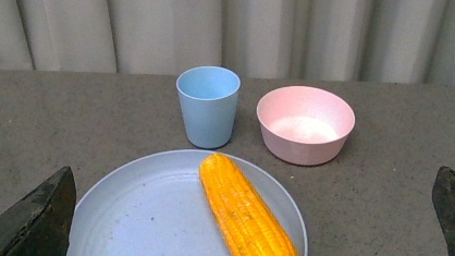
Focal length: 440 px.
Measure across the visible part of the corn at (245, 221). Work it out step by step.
Physical span: about 4.8 cm
Endpoints: (223, 236), (268, 208)
Span in the image = sqrt((268 - 223)^2 + (236 - 208)^2) = 53 px
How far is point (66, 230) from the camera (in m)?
0.095
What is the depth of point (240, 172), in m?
0.447
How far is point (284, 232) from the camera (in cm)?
38.2
